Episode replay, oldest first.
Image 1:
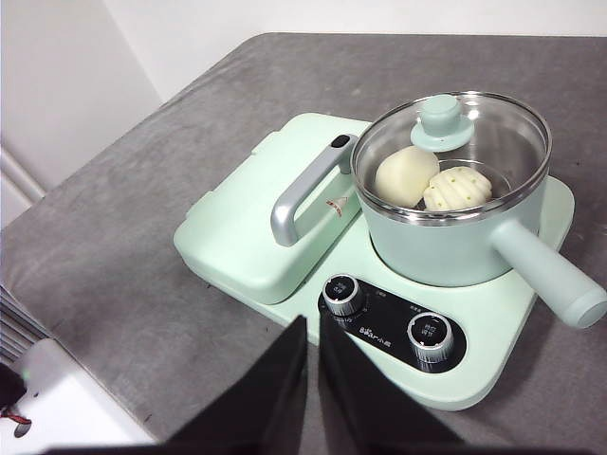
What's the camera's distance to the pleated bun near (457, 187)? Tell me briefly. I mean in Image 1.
Somewhere near 13.9 inches.
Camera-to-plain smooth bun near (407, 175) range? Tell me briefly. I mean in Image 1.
Estimated at 15.1 inches.
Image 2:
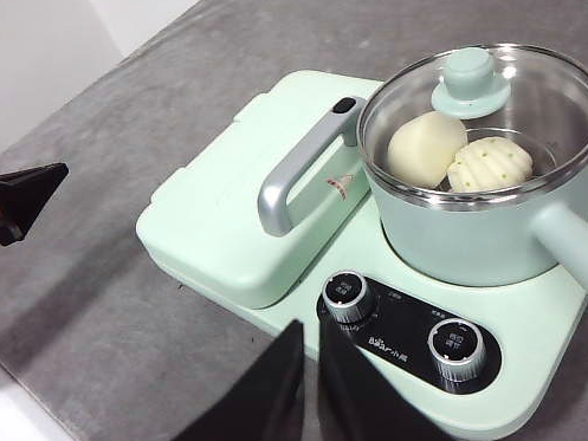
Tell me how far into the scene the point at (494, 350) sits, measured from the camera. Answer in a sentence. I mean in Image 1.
The camera is 12.6 inches from the point at (494, 350).
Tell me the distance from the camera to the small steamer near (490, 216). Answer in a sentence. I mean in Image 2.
That's 12.2 inches.
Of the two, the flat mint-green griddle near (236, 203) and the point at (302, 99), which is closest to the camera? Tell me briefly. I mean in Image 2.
Looks like the flat mint-green griddle near (236, 203).
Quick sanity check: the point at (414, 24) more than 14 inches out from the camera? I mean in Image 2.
yes
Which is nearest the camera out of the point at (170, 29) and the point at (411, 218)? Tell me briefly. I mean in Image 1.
Should be the point at (411, 218).
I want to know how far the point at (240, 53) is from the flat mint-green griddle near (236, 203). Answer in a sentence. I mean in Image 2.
It comes to 17.8 inches.
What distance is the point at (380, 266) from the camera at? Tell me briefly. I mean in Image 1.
15.8 inches or so.
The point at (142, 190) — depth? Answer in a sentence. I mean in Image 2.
It's roughly 26.1 inches from the lens.
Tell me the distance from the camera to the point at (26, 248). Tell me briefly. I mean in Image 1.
Roughly 27.8 inches from the viewpoint.
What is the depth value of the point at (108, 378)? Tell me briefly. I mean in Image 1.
Maybe 18.9 inches.
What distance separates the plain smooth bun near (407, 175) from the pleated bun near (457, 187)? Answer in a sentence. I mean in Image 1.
That's roughly 1.9 inches.
